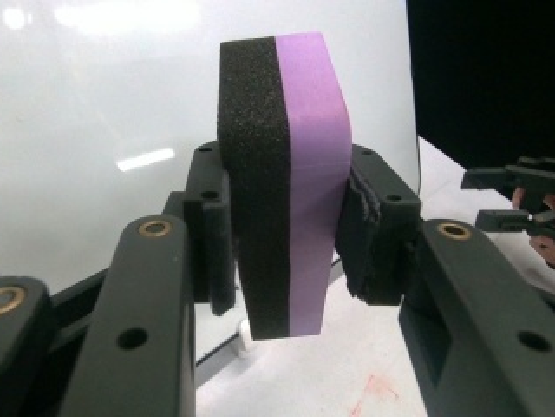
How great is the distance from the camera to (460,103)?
98.3 centimetres

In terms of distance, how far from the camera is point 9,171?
0.152 m

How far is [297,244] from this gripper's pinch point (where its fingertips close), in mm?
17

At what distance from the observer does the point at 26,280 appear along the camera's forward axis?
2.39 inches

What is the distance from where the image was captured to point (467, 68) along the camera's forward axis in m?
0.950

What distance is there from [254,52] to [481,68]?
1.005 m

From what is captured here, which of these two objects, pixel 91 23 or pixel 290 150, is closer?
pixel 290 150

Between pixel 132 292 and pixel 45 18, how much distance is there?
6.13 inches

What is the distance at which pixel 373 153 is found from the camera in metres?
0.111

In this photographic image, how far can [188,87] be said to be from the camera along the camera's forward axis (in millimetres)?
208

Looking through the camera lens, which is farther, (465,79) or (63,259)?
(465,79)

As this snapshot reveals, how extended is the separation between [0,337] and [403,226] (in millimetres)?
77

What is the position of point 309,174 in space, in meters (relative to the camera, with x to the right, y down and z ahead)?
(0.008, -0.009, 0.097)

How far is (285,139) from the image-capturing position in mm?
91

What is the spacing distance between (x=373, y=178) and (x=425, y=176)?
475mm

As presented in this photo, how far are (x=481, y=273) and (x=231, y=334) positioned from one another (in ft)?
0.672

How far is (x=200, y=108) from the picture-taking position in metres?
0.215

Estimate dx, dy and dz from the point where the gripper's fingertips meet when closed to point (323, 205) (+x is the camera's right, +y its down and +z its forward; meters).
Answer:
(0.013, 0.004, -0.004)

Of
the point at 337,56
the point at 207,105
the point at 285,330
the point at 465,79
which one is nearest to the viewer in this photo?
the point at 285,330

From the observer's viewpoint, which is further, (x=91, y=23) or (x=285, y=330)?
(x=91, y=23)

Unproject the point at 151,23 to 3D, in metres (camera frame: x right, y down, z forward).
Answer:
(-0.065, -0.095, 0.190)

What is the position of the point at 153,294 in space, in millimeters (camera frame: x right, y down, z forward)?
(-20, 14, 59)

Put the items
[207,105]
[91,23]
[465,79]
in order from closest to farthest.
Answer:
1. [91,23]
2. [207,105]
3. [465,79]

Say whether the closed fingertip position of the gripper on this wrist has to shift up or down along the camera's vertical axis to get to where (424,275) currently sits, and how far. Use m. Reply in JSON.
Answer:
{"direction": "down", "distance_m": 0.018}

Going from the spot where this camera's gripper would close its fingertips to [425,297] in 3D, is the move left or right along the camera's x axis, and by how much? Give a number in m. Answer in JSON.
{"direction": "right", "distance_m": 0.031}

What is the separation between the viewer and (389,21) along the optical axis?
1.164ft

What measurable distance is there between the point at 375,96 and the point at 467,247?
0.301m
